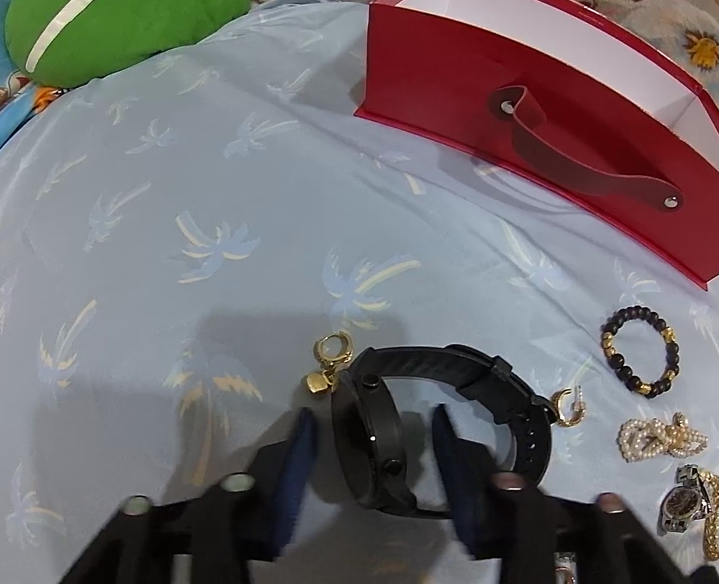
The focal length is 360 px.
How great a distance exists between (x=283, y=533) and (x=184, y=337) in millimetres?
100

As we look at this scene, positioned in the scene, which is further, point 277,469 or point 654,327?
point 654,327

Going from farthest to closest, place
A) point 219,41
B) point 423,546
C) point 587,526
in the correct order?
point 219,41
point 423,546
point 587,526

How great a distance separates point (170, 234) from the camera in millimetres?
167

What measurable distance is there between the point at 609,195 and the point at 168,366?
10.89 inches

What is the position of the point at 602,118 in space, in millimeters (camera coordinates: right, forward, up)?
(140, 154, 106)

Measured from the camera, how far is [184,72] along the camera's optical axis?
0.273 metres

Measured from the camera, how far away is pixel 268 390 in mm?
131

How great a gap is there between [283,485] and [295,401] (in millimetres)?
56

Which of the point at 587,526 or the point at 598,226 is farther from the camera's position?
the point at 598,226

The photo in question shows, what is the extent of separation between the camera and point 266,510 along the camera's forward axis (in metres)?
0.066

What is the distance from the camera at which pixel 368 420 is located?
0.290ft

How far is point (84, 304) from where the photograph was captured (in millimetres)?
142

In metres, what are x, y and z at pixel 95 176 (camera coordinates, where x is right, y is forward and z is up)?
(-0.186, 0.192, 0.086)

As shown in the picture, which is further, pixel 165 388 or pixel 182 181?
pixel 182 181

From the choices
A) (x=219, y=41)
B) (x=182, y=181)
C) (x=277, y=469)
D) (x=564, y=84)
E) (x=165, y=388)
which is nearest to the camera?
(x=277, y=469)

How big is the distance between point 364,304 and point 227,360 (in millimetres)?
63

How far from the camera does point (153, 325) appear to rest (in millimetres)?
140

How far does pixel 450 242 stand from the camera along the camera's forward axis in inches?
6.88

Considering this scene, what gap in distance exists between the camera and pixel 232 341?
0.140 meters

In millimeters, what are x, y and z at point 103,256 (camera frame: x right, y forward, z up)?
(-140, 158, 23)

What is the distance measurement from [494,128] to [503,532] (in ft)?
0.723

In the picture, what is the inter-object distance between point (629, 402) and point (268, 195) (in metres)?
0.223
